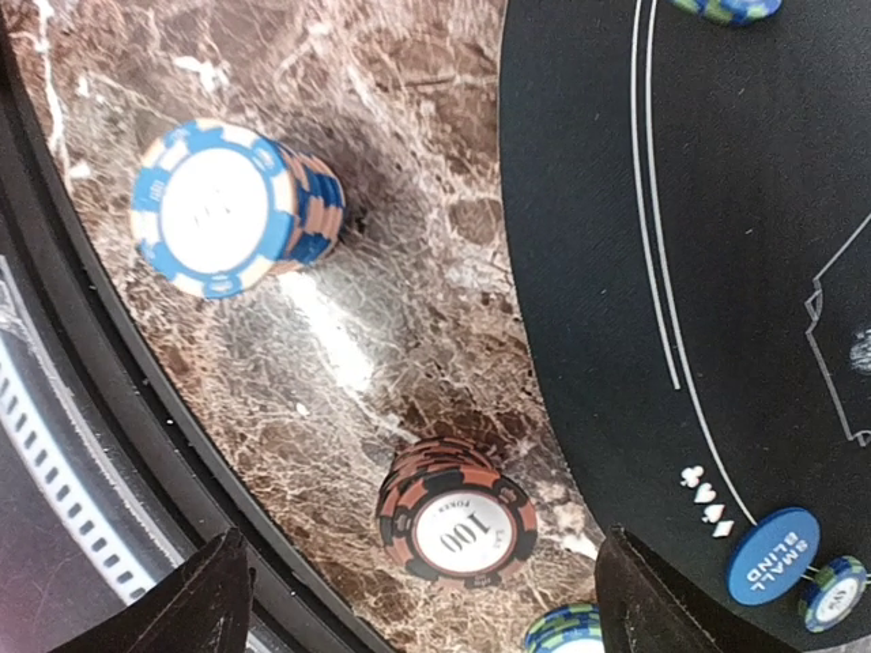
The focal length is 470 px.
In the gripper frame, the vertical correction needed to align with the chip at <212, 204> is 71 millimeters up.
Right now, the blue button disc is 159 millimeters from the gripper tips.
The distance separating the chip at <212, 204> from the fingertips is 92 millimeters.
